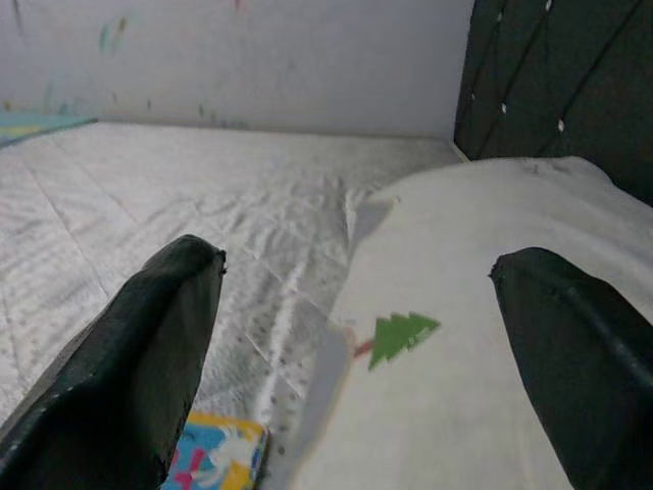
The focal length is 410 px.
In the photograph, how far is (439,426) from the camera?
189 mm

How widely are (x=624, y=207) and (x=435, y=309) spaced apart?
210 mm

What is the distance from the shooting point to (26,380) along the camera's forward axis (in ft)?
1.236

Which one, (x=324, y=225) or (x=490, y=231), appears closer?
(x=490, y=231)

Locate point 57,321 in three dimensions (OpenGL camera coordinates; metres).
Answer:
(-0.296, -0.087, -0.456)

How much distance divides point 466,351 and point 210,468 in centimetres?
21.6

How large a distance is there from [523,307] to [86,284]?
55.6 centimetres

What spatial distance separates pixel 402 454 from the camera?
0.617ft

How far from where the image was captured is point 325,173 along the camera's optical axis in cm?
98.1

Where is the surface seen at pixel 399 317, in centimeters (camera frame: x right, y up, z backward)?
(4.6, -4.9, -26.5)

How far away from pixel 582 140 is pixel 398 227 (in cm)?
37.4

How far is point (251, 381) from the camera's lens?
0.394m

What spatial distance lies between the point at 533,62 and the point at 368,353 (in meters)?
0.722

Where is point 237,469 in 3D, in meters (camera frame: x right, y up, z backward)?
(-0.067, -0.170, -0.311)

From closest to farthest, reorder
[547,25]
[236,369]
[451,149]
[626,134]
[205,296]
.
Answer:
[205,296] → [236,369] → [626,134] → [547,25] → [451,149]

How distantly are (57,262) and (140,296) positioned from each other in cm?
60.4

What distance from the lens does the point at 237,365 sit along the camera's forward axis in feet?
1.341

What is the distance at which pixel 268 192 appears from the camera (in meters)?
0.847

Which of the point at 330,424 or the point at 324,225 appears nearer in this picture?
the point at 330,424

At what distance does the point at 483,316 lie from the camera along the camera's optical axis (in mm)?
233

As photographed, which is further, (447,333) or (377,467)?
(447,333)

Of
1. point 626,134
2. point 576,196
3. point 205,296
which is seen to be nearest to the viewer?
point 205,296

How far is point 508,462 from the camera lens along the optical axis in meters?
0.167
